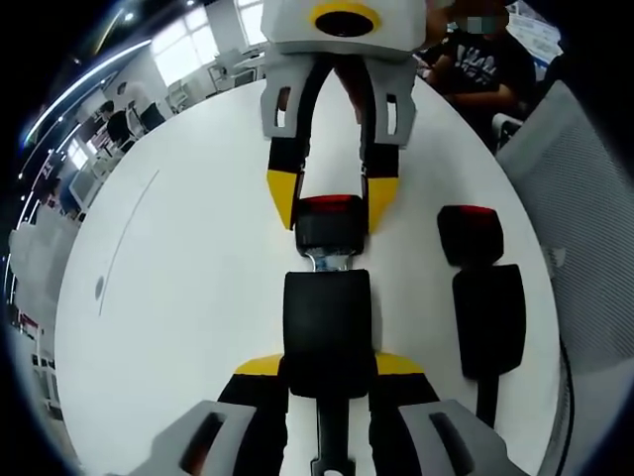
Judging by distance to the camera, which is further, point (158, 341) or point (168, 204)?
point (168, 204)

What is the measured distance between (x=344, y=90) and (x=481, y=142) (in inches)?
10.67

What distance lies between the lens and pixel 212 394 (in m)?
0.119

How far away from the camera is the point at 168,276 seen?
17.5cm

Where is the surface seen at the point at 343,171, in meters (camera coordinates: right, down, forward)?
(0.017, -0.083, 0.202)

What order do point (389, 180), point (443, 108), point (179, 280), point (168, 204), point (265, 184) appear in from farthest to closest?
point (443, 108)
point (168, 204)
point (265, 184)
point (179, 280)
point (389, 180)

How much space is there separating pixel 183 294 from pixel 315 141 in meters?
0.227

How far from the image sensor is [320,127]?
252 mm

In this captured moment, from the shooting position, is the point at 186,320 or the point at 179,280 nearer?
the point at 186,320

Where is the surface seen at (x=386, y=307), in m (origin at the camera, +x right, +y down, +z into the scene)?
(0.041, 0.038, 0.136)

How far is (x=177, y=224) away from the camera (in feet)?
0.681

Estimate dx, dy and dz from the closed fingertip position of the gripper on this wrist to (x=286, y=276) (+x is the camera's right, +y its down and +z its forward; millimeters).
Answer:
(-26, -45, 2)

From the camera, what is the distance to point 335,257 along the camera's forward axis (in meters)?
0.145

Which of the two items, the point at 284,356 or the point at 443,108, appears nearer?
the point at 284,356

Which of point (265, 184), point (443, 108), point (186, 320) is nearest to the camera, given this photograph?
point (186, 320)

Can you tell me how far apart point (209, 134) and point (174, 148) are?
10.9cm

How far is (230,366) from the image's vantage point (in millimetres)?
129

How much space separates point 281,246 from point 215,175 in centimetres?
16.2

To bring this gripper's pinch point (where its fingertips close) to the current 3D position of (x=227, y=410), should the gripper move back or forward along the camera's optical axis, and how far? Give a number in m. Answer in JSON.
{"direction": "back", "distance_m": 0.065}

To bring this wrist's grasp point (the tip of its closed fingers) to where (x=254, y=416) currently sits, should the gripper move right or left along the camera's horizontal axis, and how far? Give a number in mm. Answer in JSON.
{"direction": "left", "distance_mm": 27}

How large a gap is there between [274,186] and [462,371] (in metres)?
0.181

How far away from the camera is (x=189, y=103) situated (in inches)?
97.98

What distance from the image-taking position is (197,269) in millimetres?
173

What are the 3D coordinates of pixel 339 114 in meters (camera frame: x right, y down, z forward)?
(0.019, -0.207, 0.267)

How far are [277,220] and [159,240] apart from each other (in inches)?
6.53

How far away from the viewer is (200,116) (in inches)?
16.02

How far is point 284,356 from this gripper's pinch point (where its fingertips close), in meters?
0.030
